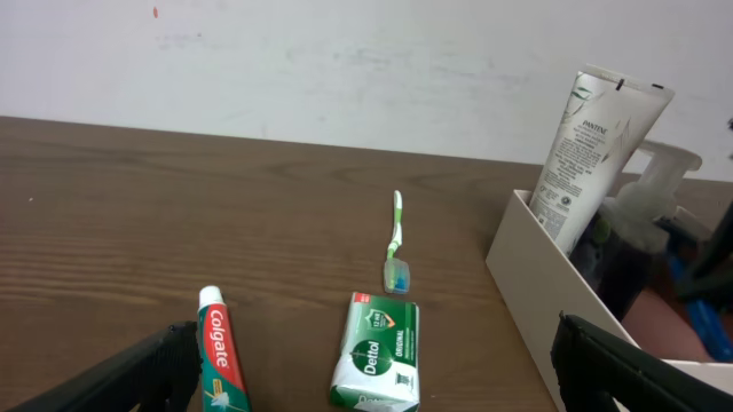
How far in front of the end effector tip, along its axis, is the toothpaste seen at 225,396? 8.0 centimeters in the pointing direction.
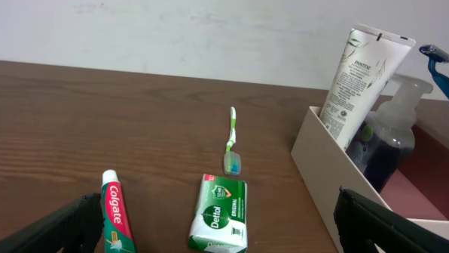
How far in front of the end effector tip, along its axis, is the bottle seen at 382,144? 18.3 centimeters in the pointing direction.
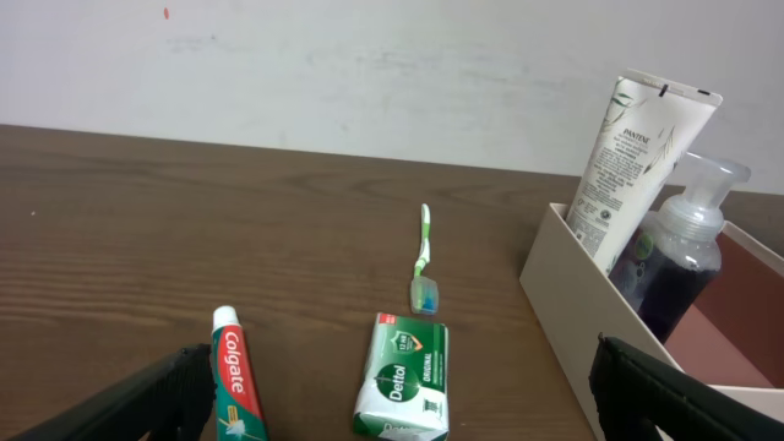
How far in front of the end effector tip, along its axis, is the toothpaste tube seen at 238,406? 9.2 centimeters in the pointing direction.
